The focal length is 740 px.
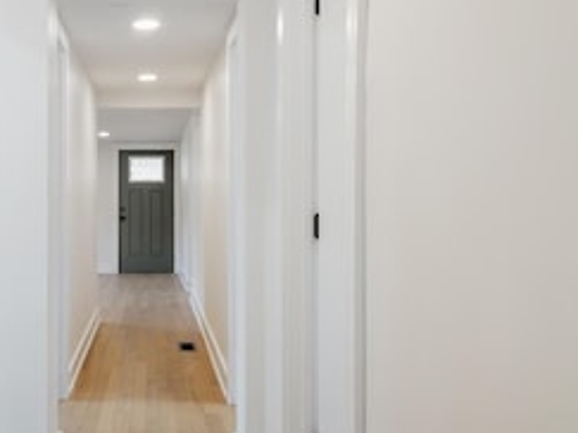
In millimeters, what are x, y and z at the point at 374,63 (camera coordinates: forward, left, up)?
(1559, -163, 317)

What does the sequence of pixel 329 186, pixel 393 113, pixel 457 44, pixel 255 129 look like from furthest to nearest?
pixel 255 129, pixel 329 186, pixel 393 113, pixel 457 44

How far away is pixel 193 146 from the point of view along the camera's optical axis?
839cm

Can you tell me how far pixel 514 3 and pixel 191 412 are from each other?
3.50 m

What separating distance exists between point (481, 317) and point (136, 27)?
3.36m

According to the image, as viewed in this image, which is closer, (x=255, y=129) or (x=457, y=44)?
(x=457, y=44)

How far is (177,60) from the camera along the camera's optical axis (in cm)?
530

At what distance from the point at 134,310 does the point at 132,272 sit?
386 cm

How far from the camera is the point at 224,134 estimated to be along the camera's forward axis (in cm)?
483

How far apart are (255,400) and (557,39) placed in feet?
7.84

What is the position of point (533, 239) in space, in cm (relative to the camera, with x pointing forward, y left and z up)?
(97, -29, -3)

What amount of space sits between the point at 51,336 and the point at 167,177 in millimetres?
8768

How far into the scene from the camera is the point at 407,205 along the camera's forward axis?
139cm

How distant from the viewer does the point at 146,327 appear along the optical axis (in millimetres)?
6665

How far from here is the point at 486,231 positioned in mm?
1097

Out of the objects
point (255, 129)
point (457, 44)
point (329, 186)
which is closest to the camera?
point (457, 44)

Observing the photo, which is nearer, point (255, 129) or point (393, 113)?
point (393, 113)

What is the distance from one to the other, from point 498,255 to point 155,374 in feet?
13.7

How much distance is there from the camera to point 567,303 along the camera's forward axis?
0.90 metres

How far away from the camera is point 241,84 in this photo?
3.05m

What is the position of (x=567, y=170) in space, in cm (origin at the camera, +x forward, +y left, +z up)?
(89, -30, 5)

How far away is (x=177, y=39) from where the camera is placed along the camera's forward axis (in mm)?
4491

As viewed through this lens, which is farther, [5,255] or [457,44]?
[5,255]
